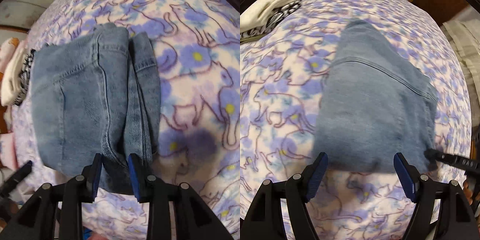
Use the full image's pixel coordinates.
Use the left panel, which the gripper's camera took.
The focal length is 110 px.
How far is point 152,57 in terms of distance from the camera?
116 millimetres

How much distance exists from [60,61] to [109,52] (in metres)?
0.098

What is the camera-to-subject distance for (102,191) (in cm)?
17.2

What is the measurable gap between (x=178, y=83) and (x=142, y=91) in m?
0.043

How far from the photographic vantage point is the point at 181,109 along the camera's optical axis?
11.2 cm

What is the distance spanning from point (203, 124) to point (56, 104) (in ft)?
0.681

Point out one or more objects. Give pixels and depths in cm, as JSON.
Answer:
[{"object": "jeans", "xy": [81, 103], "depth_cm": 15.0}]

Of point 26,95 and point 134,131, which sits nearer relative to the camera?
point 134,131

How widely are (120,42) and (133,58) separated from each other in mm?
26

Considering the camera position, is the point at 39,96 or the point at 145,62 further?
the point at 39,96

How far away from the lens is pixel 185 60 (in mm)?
101

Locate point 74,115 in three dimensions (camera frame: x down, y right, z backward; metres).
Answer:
(-0.007, -0.066, -0.156)

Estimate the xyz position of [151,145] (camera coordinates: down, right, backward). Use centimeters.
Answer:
(3.0, 3.7, -12.8)

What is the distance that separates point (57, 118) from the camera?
16.7 cm

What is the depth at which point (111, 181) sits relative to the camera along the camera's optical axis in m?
0.128

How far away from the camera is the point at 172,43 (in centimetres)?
10.6

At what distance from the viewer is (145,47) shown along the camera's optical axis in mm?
117
